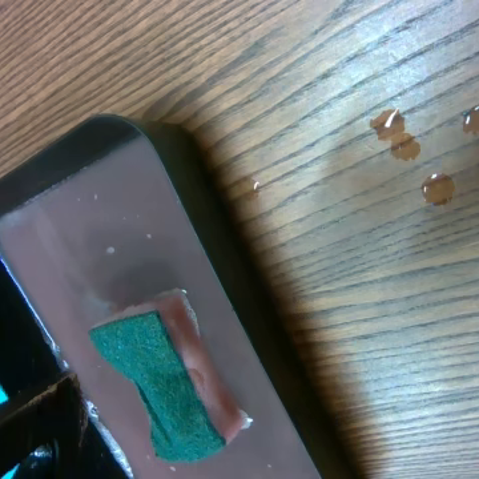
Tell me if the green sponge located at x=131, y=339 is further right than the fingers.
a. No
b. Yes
a.
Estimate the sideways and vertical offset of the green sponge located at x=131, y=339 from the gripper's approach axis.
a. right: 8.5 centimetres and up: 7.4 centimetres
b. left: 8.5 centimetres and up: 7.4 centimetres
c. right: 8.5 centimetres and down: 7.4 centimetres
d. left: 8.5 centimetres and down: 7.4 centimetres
d.
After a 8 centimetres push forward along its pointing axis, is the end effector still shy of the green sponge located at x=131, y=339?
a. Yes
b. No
a.
